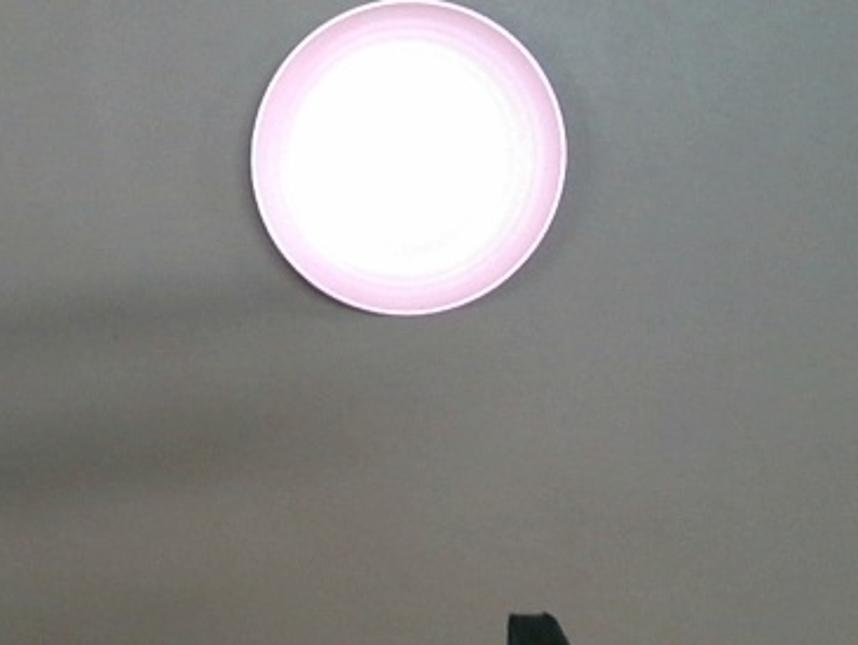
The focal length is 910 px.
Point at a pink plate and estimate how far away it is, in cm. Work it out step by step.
Position in the image: (406, 132)
Edges: (252, 155), (563, 155)
Size in pixels = 563 - 252 = 311 px
True size ≈ 19.6 cm
Depth = focal length × true size / size in pixels = 910 × 19.6 / 311 = 57.4 cm
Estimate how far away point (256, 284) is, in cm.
60.7
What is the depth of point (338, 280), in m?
0.59
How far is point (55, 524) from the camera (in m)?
0.64
